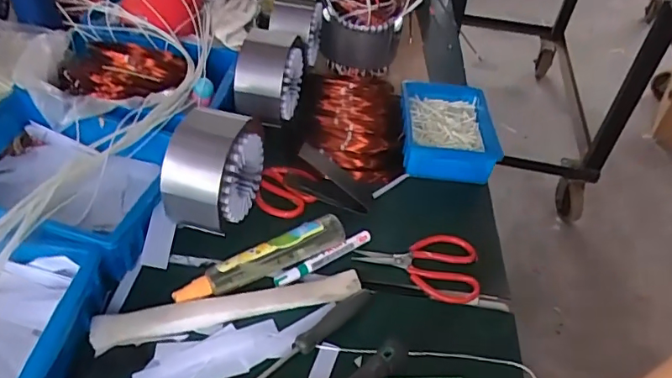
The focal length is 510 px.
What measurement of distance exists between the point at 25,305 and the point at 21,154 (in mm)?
258

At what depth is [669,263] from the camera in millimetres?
1742

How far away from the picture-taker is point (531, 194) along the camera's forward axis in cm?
166.5

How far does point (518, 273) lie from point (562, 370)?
1.057 feet

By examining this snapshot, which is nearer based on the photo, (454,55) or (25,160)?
(25,160)

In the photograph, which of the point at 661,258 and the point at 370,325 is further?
the point at 661,258

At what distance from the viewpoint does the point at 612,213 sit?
71.03 inches

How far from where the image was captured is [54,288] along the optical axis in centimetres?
55.5

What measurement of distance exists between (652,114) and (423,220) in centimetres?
200.8

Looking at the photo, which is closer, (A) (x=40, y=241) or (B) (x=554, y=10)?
(A) (x=40, y=241)

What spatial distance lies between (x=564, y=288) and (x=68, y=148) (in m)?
1.453

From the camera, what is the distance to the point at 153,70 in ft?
2.548

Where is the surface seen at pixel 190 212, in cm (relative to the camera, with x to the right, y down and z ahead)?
(-17.3, 2.8, 60.8)

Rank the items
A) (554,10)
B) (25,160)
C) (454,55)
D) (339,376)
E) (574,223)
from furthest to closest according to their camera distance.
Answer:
(554,10) → (574,223) → (454,55) → (25,160) → (339,376)

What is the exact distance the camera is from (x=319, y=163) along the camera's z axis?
69.9cm

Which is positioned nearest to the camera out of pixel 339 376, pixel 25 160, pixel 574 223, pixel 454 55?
pixel 339 376

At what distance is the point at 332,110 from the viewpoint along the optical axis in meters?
0.807

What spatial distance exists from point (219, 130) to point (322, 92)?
1.005 feet

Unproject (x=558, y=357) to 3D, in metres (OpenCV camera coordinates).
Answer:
(0.573, 0.435, 1.325)

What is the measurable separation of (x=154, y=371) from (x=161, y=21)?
578 millimetres

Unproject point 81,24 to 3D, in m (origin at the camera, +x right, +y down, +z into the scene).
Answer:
(-0.410, -0.264, 0.826)

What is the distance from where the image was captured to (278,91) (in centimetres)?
77.7

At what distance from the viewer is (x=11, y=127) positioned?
714 mm
